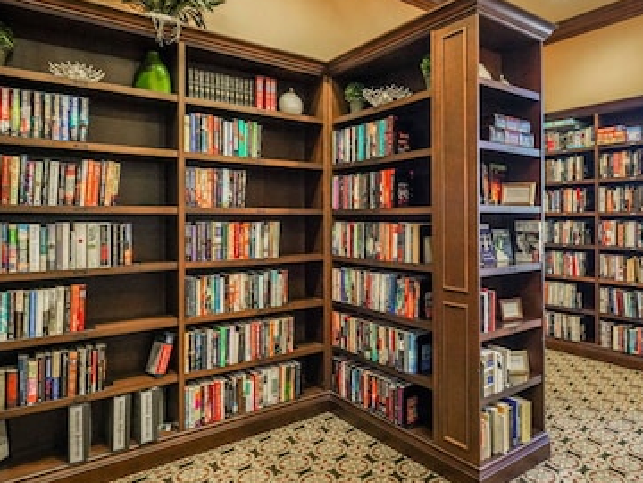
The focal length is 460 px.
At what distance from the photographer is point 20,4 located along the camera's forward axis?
7.53 feet

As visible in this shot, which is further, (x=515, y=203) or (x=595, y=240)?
(x=595, y=240)

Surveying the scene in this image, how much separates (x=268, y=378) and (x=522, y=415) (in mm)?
1576

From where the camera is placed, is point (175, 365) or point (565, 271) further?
point (565, 271)

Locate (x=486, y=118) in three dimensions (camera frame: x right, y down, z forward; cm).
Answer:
(94, -69, 241)

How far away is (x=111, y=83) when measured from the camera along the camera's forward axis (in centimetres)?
277

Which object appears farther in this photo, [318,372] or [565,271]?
[565,271]

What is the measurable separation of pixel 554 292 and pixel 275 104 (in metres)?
3.32

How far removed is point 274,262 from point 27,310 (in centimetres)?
129

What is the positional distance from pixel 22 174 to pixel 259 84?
1.42 m

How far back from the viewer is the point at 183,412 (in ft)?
9.23

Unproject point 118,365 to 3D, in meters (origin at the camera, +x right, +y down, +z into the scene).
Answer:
(-1.13, 0.70, 2.87)

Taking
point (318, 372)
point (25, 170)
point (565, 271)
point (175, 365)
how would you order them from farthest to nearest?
1. point (565, 271)
2. point (318, 372)
3. point (175, 365)
4. point (25, 170)

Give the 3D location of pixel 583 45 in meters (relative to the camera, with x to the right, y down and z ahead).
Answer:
(2.86, -2.13, 4.47)

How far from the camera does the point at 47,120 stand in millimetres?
2469

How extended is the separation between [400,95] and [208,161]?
1291 mm

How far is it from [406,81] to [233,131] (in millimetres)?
1192

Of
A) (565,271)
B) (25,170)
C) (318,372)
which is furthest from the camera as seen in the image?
(565,271)

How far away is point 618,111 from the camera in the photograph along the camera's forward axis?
12.7 feet

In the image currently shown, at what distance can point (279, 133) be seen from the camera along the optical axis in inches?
130

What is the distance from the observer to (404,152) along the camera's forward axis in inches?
102

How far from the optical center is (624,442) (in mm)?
2600

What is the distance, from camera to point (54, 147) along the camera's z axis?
8.04ft
